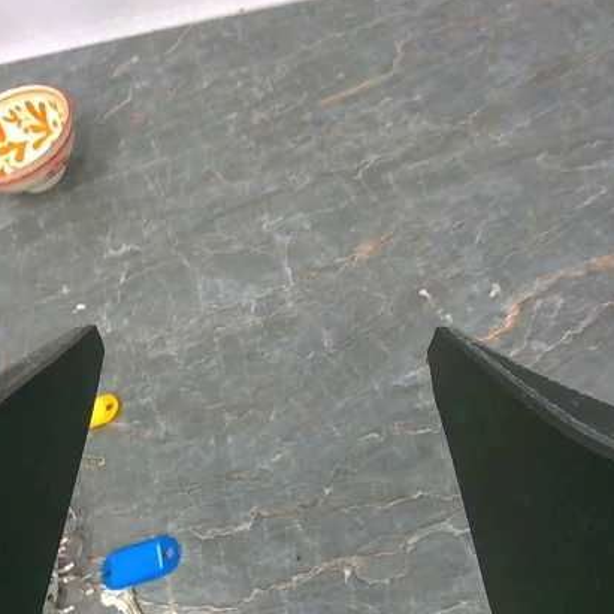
Along whichever side is longest, how long is the blue tag at 141,557? Not visible? Then just say "can't see it". 0.050 meters.
